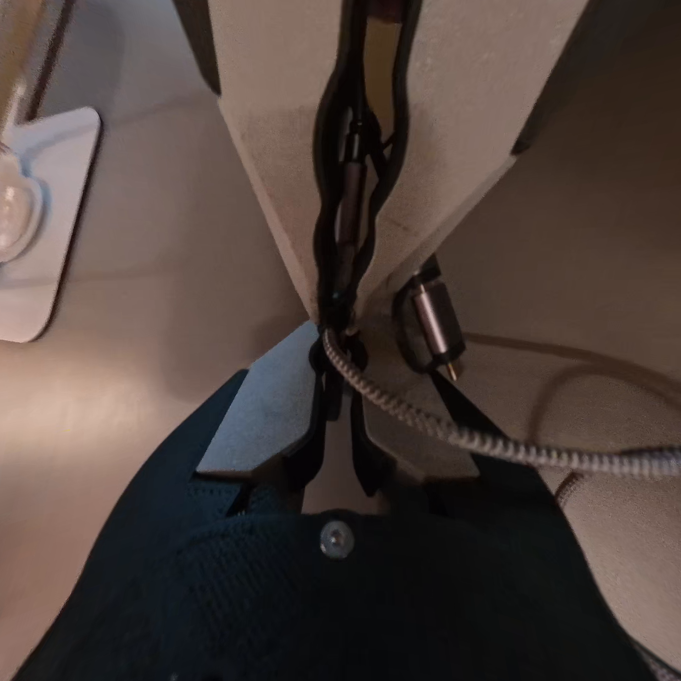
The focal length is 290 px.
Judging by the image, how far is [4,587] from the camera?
209mm

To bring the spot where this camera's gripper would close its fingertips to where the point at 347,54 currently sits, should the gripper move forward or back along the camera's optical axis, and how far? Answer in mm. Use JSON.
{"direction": "back", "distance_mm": 100}

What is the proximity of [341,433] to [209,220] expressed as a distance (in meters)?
0.172

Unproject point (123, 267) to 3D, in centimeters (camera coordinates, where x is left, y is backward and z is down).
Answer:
(17.0, -22.4, -5.7)

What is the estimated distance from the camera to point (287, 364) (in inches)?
3.79

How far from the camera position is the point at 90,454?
203 millimetres

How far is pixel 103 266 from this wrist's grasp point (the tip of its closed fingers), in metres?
0.213

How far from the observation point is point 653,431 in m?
0.111

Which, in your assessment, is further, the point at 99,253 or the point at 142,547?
the point at 99,253

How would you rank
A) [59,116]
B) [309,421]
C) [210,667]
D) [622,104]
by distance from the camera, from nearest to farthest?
[210,667] → [309,421] → [622,104] → [59,116]

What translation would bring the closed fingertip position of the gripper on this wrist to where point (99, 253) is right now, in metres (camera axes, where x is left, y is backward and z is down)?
(0.199, -0.084, -0.057)

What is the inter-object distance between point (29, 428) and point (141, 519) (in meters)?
0.273

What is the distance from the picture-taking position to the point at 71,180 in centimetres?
25.9

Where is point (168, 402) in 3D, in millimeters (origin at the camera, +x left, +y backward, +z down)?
(114, -189, 41)

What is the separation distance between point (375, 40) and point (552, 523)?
0.851ft

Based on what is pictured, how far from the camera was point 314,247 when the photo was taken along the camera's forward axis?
0.246 ft

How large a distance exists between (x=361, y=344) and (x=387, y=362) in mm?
13

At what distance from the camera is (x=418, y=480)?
0.207 ft

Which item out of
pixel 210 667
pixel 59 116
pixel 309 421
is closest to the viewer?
pixel 210 667

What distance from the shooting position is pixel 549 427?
0.122 m

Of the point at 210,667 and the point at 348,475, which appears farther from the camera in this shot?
the point at 348,475

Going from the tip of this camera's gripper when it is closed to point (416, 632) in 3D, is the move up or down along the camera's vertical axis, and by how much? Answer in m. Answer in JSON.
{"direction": "down", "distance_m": 0.056}

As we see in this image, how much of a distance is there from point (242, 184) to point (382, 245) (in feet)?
0.569

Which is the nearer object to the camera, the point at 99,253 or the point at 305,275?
the point at 305,275

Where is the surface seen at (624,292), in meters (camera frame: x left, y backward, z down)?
(-0.120, -0.121, -0.020)

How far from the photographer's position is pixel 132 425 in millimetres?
195

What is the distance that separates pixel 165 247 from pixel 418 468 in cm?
23.2
